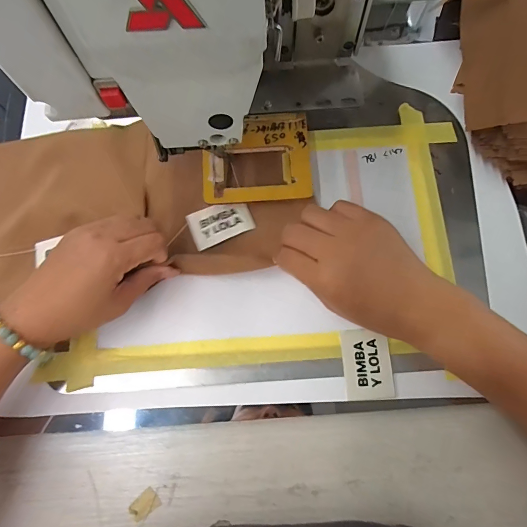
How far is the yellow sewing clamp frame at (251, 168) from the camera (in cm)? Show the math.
Endpoints: (202, 158), (310, 158)
Actual size ≈ 10.7 cm
Size in the image = 310 - 202 = 108 px
Focal length ≈ 350 px
Depth = focal length · actual size / size in the image = 350 · 10.7 / 108 = 34.7 cm
